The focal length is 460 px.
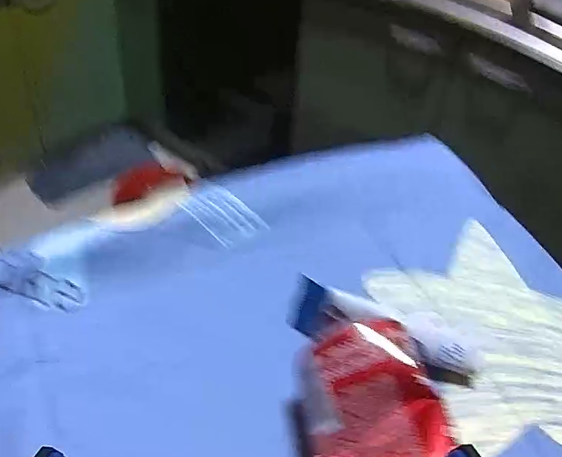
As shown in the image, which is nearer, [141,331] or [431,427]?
[431,427]

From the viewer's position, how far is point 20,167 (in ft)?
5.17

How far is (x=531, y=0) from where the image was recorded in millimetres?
1026

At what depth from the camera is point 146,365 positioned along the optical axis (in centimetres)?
27.0

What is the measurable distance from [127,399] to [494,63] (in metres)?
0.88

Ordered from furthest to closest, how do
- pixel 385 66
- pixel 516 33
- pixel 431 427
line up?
pixel 385 66 > pixel 516 33 > pixel 431 427

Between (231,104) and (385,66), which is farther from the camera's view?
(231,104)

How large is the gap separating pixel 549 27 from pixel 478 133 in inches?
20.49

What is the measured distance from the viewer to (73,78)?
1.58m

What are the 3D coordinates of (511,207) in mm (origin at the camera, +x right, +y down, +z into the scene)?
(504, -68, 923)

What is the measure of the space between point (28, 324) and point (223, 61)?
122.1 centimetres

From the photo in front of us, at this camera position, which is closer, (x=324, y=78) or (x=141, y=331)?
(x=141, y=331)

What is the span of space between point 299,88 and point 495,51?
0.56 metres

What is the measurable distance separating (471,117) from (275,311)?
78.0 cm

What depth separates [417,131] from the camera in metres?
1.02

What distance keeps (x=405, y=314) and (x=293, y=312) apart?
0.270ft

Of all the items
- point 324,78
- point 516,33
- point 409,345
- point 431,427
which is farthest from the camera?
point 324,78

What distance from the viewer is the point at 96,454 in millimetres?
221

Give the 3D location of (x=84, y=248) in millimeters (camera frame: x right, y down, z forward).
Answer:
(-144, 11, 317)

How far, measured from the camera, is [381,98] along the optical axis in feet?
3.43

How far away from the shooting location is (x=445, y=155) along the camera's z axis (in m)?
0.46

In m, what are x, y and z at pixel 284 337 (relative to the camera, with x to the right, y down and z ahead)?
(0.002, 0.071, 0.295)

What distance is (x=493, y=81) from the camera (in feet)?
2.71
